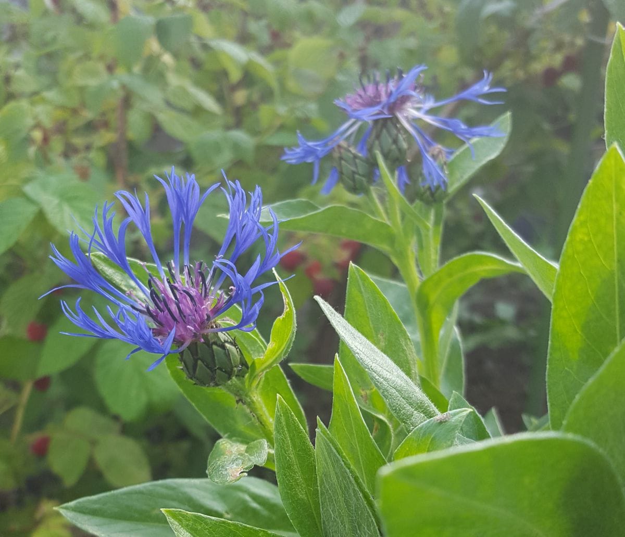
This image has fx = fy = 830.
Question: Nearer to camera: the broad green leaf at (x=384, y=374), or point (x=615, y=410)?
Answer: point (x=615, y=410)

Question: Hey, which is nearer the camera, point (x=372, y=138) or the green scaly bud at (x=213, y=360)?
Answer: the green scaly bud at (x=213, y=360)

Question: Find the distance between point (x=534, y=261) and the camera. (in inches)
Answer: 8.7 in

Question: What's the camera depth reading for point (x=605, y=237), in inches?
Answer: 7.2 in

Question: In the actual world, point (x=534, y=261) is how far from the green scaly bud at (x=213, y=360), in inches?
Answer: 3.5 in

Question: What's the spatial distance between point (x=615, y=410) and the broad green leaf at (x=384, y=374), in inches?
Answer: 2.1 in

